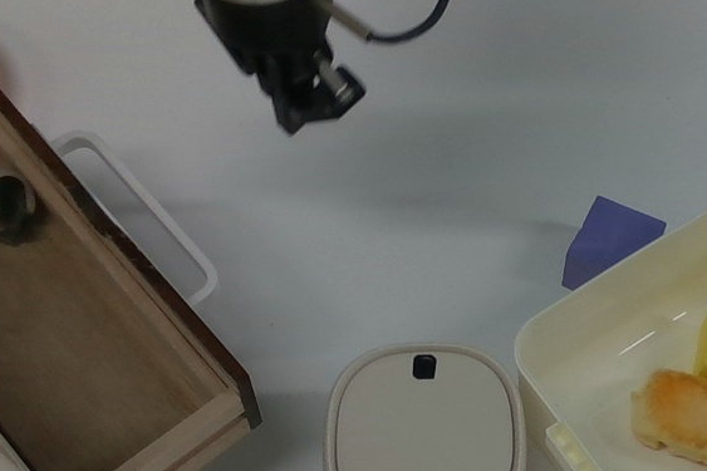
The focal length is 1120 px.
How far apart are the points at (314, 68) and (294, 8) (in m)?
0.057
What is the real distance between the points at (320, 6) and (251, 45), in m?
0.045
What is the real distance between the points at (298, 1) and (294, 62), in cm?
6.0
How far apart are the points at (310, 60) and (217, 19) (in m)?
0.062
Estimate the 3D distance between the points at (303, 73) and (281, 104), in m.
0.069
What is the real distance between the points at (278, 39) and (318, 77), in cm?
4.9
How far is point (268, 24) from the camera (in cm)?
62.3
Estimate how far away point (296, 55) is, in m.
0.664
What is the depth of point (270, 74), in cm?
70.0
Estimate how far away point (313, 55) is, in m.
0.665
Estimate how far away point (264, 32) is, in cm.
62.8
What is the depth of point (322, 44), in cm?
66.6
